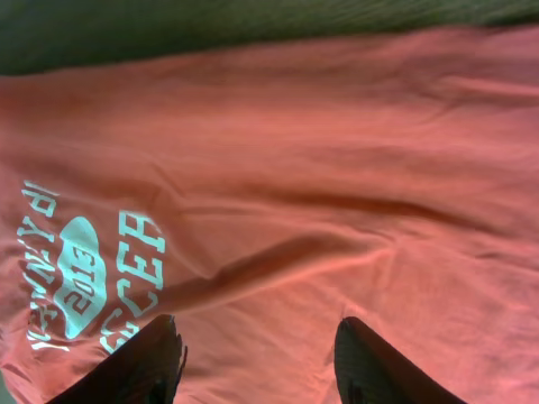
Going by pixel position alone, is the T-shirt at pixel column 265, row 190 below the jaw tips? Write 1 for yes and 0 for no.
0
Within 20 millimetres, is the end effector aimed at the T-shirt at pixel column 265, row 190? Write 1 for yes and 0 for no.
0
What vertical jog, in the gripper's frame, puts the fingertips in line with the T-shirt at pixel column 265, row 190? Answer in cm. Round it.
3 centimetres down
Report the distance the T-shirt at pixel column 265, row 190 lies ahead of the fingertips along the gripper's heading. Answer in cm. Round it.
17 centimetres
